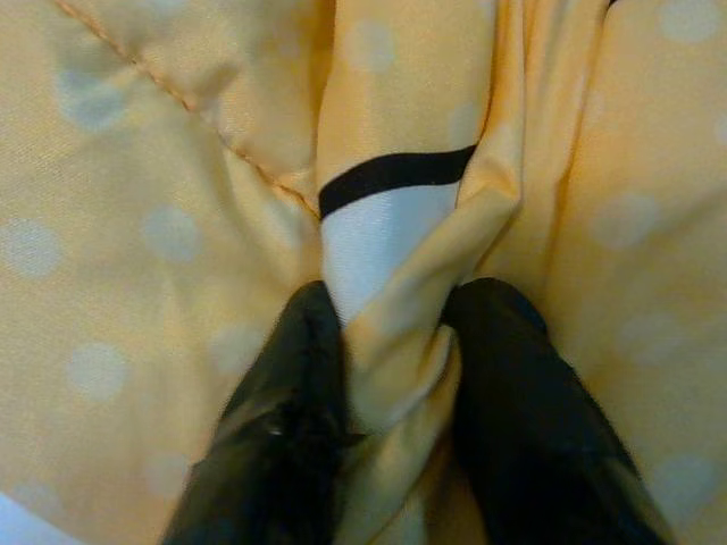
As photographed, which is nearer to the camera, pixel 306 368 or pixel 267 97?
pixel 306 368

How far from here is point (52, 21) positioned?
84 mm

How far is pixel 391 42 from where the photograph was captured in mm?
78

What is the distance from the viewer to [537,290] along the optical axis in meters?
0.093

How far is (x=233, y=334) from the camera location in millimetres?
88

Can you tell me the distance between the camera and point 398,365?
0.075 m

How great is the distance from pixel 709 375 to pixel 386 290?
0.181 ft

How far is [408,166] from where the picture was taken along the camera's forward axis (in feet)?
0.257

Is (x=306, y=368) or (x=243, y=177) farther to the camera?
(x=243, y=177)

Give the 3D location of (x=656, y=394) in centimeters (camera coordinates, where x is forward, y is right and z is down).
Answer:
(7.7, 4.9, 2.1)

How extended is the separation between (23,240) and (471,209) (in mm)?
81

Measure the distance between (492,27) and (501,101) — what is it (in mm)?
13

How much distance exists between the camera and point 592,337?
0.283ft

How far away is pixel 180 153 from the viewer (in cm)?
8.8

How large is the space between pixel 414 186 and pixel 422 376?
0.105 ft

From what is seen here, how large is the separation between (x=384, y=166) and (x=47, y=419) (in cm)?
7.4

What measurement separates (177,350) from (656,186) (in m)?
0.092

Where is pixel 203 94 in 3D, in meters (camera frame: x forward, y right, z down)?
(0.085, -0.030, -0.032)

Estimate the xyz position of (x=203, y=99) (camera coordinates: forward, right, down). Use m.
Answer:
(0.086, -0.030, -0.032)

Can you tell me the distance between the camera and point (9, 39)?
8.5 centimetres
